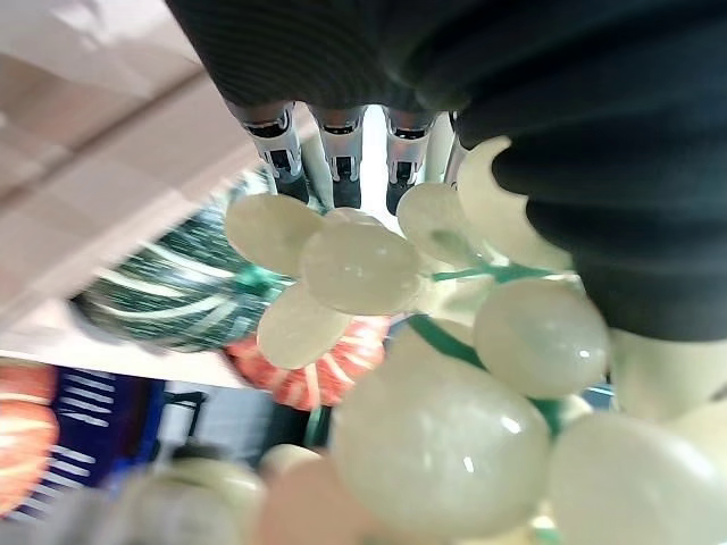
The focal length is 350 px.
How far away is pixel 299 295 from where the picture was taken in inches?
4.28

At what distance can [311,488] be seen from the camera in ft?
0.229

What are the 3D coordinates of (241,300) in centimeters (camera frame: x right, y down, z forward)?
(-9.8, 0.5, 27.2)

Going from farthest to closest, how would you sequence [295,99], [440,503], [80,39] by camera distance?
[80,39]
[295,99]
[440,503]

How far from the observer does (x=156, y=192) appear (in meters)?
0.189

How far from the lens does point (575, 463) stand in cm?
6.3

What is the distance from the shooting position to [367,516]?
2.57 inches

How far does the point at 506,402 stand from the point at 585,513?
0.022 meters

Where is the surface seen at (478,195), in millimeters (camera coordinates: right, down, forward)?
(21, -19, 68)

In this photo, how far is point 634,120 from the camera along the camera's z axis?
42mm

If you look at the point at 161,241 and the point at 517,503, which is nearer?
the point at 517,503

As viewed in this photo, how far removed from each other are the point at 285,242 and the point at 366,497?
6.9cm

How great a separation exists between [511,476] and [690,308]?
3.9cm

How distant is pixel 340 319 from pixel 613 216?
0.245ft

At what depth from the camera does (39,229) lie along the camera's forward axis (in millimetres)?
188

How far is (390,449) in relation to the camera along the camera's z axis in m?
0.064

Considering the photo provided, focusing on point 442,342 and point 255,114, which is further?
point 255,114

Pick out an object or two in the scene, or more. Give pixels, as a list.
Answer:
- grapes [437,444]
